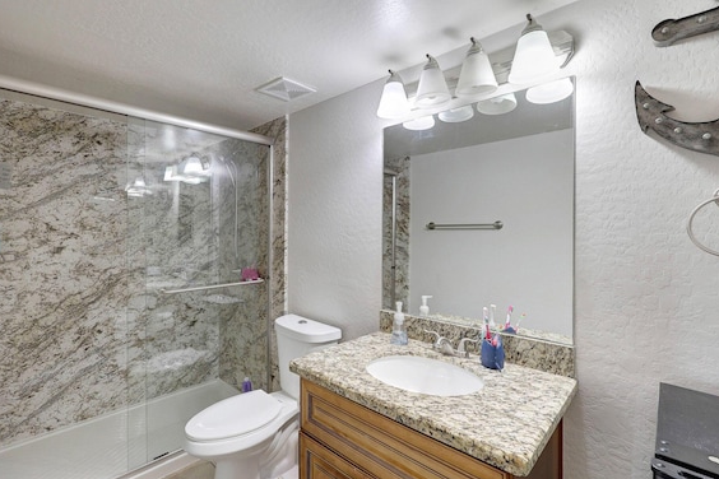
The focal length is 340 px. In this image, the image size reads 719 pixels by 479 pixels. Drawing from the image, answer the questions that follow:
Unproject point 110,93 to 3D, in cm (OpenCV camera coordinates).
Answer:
(-147, -86, 199)

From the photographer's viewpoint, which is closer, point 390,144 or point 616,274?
point 616,274

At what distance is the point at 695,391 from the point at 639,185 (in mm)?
613

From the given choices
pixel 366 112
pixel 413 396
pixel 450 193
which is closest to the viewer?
pixel 413 396

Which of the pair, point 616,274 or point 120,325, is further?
point 120,325

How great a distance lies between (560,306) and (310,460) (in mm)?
1084

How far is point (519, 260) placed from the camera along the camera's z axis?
1377 mm

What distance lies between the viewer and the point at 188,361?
2375 millimetres

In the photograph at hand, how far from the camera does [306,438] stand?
1306mm

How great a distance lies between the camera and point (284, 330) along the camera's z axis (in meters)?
2.00

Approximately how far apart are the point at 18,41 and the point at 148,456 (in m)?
2.16

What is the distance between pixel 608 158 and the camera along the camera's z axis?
3.83 ft

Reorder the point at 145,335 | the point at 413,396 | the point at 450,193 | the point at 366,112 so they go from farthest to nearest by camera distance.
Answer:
the point at 145,335, the point at 366,112, the point at 450,193, the point at 413,396

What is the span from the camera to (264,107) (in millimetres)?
2223

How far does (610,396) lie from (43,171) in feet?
10.0

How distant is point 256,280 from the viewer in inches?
95.6

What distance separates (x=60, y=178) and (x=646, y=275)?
9.85 ft

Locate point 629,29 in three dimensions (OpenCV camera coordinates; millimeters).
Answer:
(854, -666, 1127)

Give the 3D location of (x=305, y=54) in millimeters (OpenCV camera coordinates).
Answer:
(-248, -839, 1558)

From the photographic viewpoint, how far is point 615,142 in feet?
3.79

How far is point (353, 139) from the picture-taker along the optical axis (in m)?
1.93

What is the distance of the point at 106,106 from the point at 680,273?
243 cm

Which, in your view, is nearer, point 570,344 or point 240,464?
point 570,344
